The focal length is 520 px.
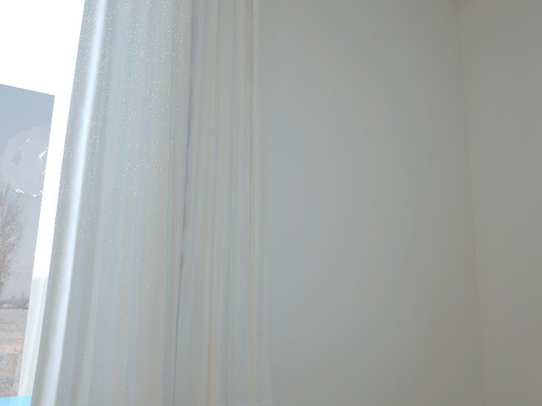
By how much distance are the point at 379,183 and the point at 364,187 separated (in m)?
0.10

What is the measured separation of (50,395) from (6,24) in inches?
45.9

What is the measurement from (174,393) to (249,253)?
0.53 meters

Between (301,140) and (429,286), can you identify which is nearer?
(301,140)

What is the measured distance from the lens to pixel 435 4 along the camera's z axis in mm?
2898

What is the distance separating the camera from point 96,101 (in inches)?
64.4

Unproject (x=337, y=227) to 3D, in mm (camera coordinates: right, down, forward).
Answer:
(286, 103, 2261)

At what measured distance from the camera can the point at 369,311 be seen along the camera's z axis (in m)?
2.31

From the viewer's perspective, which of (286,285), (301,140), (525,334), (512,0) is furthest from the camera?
(512,0)

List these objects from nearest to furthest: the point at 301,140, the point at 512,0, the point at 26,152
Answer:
the point at 26,152 < the point at 301,140 < the point at 512,0

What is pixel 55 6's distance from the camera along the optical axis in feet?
5.79

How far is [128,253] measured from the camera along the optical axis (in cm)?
161

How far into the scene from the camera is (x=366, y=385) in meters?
2.24

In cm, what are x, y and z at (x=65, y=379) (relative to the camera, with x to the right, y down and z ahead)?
(-57, 49, 148)

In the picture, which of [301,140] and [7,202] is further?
[301,140]

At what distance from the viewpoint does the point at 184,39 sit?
6.01ft

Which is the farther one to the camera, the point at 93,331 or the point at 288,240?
the point at 288,240

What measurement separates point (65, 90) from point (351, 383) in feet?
5.22

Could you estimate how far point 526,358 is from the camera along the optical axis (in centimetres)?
252

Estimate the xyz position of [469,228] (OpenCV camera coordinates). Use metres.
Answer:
(1.05, 0.13, 2.80)

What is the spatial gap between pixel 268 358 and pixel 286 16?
4.67 feet

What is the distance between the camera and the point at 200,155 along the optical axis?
1839 millimetres

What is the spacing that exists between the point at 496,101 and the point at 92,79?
2107 millimetres
